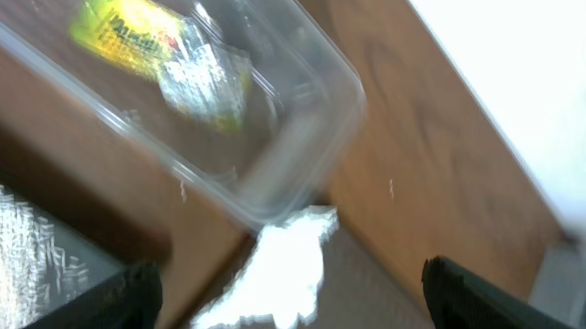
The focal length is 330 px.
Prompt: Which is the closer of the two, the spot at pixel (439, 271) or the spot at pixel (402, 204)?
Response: The spot at pixel (439, 271).

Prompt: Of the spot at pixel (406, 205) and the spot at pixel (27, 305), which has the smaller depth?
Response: The spot at pixel (27, 305).

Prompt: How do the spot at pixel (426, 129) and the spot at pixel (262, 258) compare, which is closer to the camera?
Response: The spot at pixel (262, 258).

